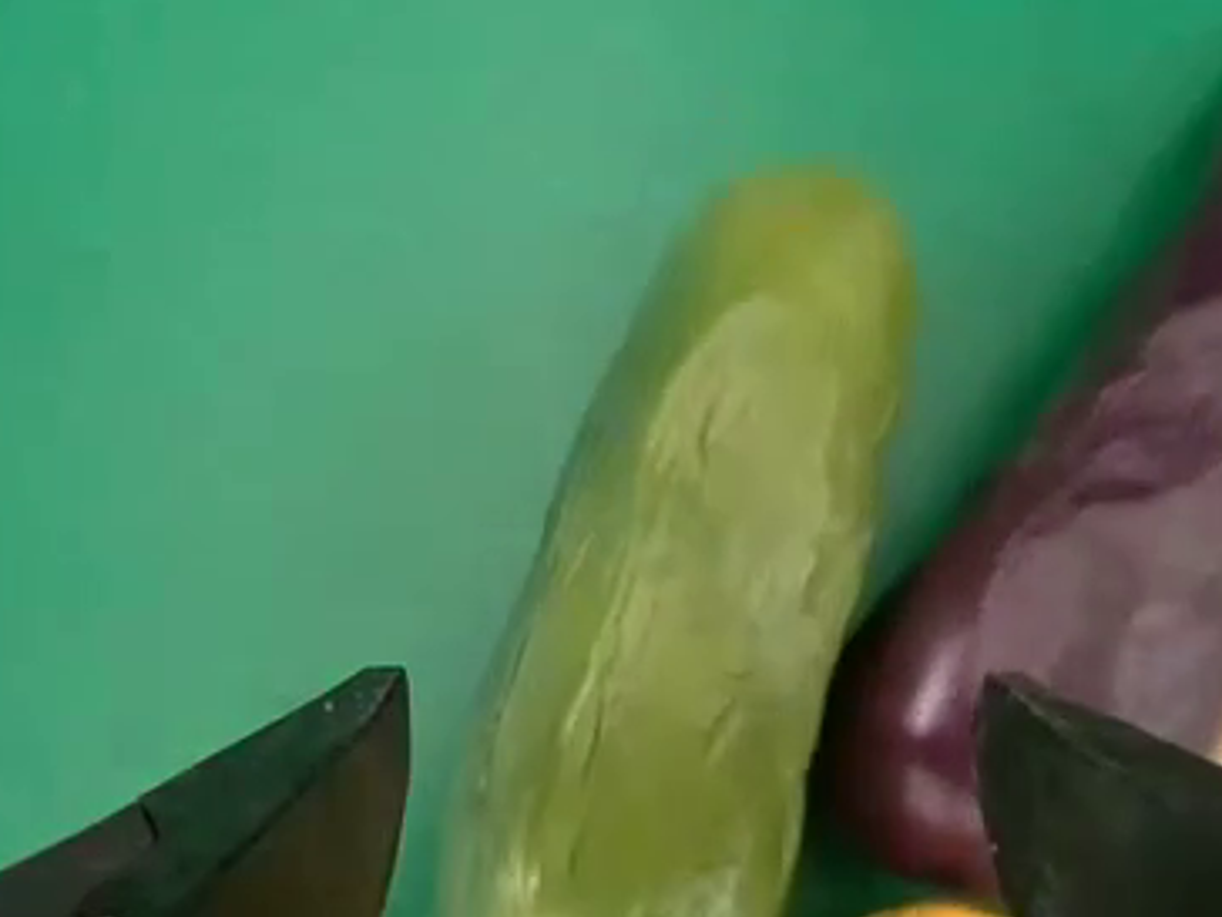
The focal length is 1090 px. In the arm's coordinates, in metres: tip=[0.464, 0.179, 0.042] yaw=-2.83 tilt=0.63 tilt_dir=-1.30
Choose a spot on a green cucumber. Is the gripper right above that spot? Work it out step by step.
Green cucumber: at (666, 686)
Going straight down, the gripper lands at: (689, 727)
Offset right in the image ≈ -0.003 m
Offset up in the image ≈ 0.004 m
Image right, in the arm's axes = (cos(yaw), sin(yaw)) = (cos(-2.83), sin(-2.83)) = (-0.952, -0.307)
Image up, in the arm's axes = (-sin(yaw), cos(yaw)) = (0.307, -0.952)
Move = offset right × image right + offset up × image up = -0.003 × (-0.952, -0.307) + 0.004 × (0.307, -0.952) = (0.004, -0.003) m
New position = tip + move = (0.464, 0.179) + (0.004, -0.003) = (0.468, 0.176) m
Length of the move = √(0.004² + (-0.003)²) = 0.005 m
Lined up (within 0.02 m)? 0.005 < 0.02, so yes
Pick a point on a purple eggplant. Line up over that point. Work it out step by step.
Purple eggplant: at (1133, 515)
Going straight down, the gripper lands at: (689, 727)
Offset right in the image ≈ 0.058 m
Offset up in the image ≈ 0.027 m
Image right, in the arm's axes = (cos(yaw), sin(yaw)) = (cos(-2.83), sin(-2.83)) = (-0.952, -0.307)
Image up, in the arm's axes = (-sin(yaw), cos(yaw)) = (0.307, -0.952)
Move = offset right × image right + offset up × image up = 0.058 × (-0.952, -0.307) + 0.027 × (0.307, -0.952) = (-0.047, -0.044) m
New position = tip + move = (0.464, 0.179) + (-0.047, -0.044) = (0.417, 0.135) m
Length of the move = √((-0.047)² + (-0.044)²) = 0.064 m
Lined up before the move (within 0.02 m)? 0.064 ≥ 0.02, so no
